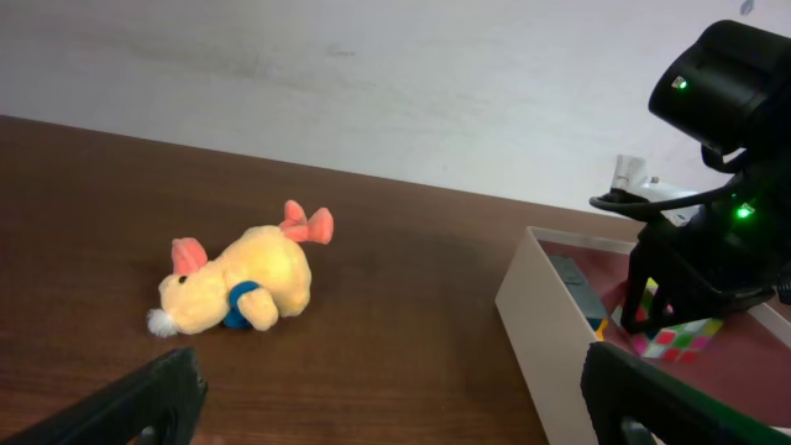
### Determine the axial distance between the fingertips and the multicoloured puzzle cube at pixel (674, 344).
A. 30 cm
B. 42 cm
C. 21 cm
C.

### Find the left/right offset of the multicoloured puzzle cube at pixel (674, 344) relative to the tips of the gripper.
A. right 26 cm
B. left 26 cm
A.

